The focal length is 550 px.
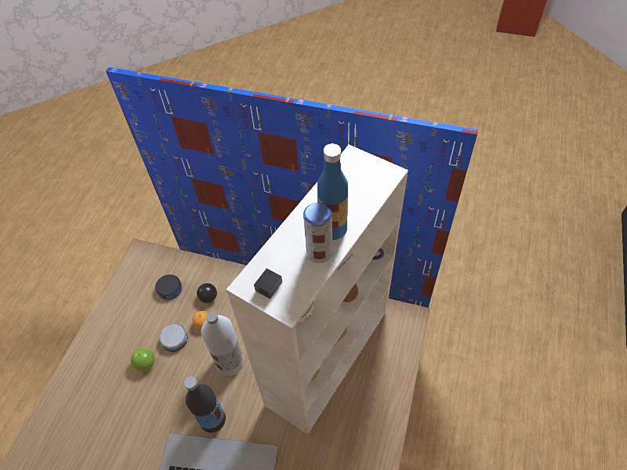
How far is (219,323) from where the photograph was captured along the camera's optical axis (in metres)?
1.47

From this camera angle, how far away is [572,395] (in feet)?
8.15

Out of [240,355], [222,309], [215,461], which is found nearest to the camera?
[215,461]

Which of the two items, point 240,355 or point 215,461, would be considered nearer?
point 215,461

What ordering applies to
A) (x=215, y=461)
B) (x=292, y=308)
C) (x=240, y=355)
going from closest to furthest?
(x=292, y=308) < (x=215, y=461) < (x=240, y=355)

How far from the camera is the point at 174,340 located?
1.72 meters

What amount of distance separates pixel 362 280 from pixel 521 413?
143.9cm

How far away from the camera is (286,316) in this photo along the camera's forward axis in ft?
3.37

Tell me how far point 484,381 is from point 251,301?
183.1 centimetres

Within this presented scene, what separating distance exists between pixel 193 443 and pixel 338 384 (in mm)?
452

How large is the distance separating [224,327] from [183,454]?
0.39 m

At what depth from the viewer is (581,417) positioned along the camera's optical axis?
2424 mm

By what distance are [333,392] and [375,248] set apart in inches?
21.50

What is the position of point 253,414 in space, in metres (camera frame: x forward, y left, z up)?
(1.608, 0.177, -0.530)

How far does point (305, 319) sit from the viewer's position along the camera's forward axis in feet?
3.94

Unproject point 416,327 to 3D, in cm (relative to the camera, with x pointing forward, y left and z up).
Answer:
(175.3, -33.1, -29.8)

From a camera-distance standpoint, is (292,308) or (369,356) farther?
(369,356)

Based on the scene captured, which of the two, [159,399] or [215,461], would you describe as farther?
[159,399]

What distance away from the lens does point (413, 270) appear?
2040 millimetres

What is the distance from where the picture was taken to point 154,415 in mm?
1617

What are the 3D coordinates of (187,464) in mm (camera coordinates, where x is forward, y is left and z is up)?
(1522, 351, -639)

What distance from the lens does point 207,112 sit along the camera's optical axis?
1.67 meters

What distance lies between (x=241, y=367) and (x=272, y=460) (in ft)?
0.97
